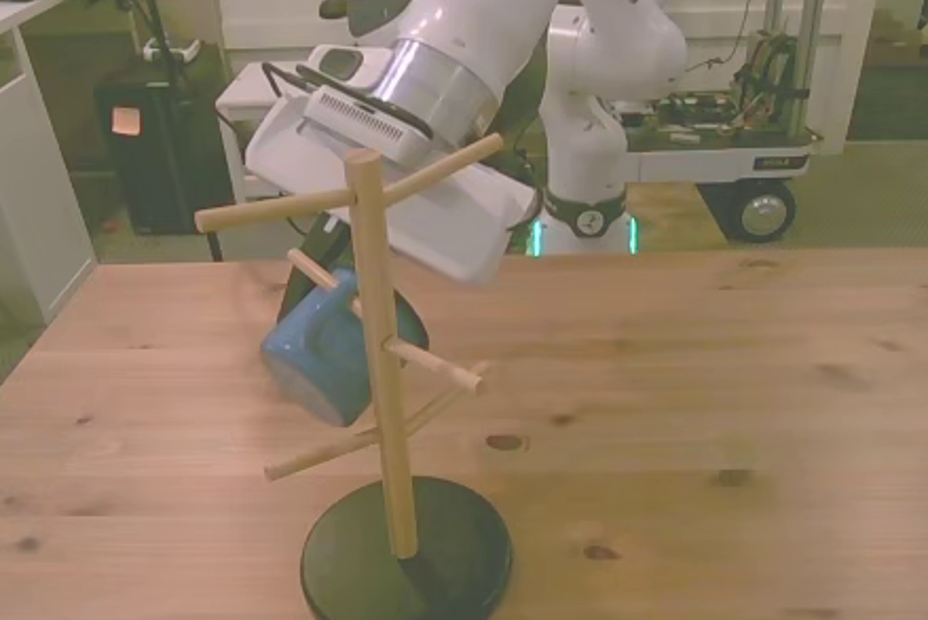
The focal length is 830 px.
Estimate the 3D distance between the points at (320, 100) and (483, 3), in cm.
13.1
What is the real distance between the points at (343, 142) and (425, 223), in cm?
8.9
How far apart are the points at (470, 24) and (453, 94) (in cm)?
4.9
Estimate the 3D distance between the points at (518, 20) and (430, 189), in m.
0.13
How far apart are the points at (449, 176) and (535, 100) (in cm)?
17.3
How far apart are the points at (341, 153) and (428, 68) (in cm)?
8.5
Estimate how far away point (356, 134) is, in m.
0.58
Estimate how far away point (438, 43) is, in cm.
55.1
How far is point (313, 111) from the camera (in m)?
0.59
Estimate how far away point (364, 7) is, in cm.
61.5
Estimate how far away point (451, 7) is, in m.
0.56
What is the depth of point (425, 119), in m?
0.55
